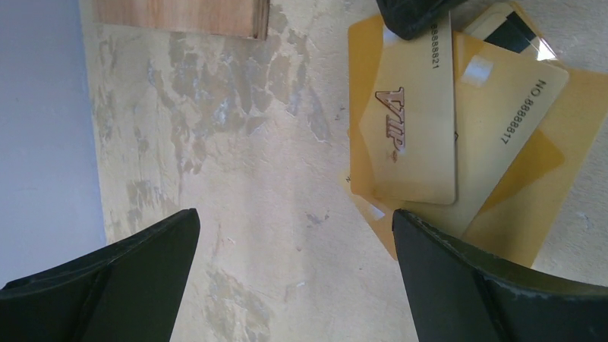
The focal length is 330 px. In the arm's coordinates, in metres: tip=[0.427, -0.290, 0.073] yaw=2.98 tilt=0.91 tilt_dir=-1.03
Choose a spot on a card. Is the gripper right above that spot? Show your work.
Card: pixel (401, 89)
Where the gripper would land: (357, 190)
Offset right in the image ≈ 0.032 m
Offset up in the image ≈ 0.057 m
Image right, in the arm's axes = (cos(yaw), sin(yaw)) = (cos(2.98), sin(2.98)) = (-0.987, 0.161)
Image up, in the arm's axes = (-sin(yaw), cos(yaw)) = (-0.161, -0.987)
Move = offset right * image right + offset up * image up = 0.032 * (-0.987, 0.161) + 0.057 * (-0.161, -0.987) = (-0.041, -0.051) m
New position = tip + move = (0.427, -0.290) + (-0.041, -0.051) = (0.386, -0.341) m
Distance to move = sqrt((-0.041)^2 + (-0.051)^2) = 0.065 m
Lined up (within 0.02 m)? 0.065 >= 0.02, so no
